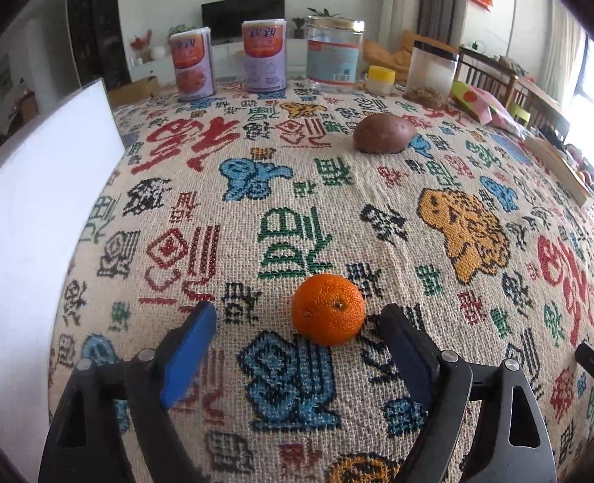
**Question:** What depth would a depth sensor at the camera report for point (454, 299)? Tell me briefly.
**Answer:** Around 12.1 cm.

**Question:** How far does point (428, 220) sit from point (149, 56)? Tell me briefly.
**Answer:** About 307.1 cm, straight-line.

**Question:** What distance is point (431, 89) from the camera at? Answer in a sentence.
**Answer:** That's 31.2 cm.

